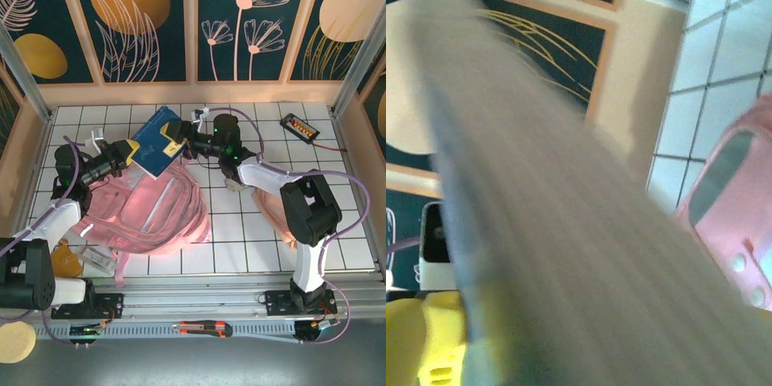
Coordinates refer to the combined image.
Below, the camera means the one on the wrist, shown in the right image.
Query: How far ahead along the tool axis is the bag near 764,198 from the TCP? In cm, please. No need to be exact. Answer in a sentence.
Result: The forward offset of the bag near 764,198 from the gripper's fingertips along the gripper's pointing direction is 17 cm.
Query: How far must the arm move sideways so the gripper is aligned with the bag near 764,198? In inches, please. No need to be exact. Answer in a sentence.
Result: To be in line with the bag near 764,198, the fingertips should slide 7 in right.
